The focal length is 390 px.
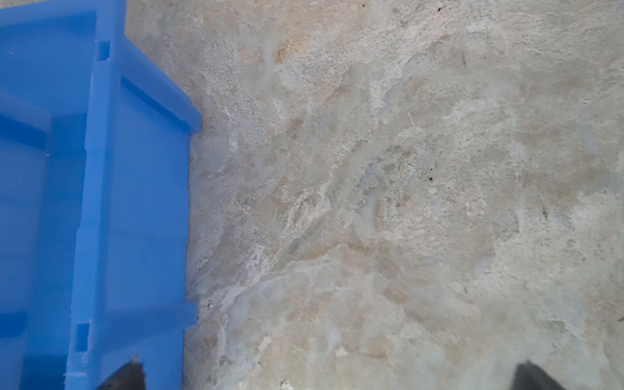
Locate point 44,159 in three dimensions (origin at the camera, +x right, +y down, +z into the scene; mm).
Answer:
(-222, -29, 336)

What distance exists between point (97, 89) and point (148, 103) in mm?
46

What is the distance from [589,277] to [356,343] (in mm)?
158

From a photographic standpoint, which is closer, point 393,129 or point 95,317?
point 95,317

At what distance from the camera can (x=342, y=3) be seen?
0.311 meters

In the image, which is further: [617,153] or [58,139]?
[58,139]

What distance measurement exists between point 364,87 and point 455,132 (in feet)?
0.251

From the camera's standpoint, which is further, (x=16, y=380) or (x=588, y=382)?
(x=16, y=380)

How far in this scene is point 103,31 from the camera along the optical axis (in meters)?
0.213

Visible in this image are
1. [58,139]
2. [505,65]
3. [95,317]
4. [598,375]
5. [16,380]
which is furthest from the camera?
[58,139]

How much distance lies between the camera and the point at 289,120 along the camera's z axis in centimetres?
30.3

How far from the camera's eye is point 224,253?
296 mm

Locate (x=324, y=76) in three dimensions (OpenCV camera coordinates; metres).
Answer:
(0.010, -0.089, 0.304)

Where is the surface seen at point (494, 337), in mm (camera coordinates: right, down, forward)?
(119, 86, 253)

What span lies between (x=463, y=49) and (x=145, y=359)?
29.2 cm

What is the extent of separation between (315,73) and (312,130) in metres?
0.045

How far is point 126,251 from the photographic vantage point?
0.737ft

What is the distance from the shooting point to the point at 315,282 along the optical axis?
0.280 metres

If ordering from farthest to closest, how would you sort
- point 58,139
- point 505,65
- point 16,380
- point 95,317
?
point 58,139, point 16,380, point 505,65, point 95,317

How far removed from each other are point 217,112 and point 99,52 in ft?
0.364

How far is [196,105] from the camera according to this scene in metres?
0.321

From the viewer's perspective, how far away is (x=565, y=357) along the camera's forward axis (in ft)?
0.798

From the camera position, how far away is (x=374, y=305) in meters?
0.270
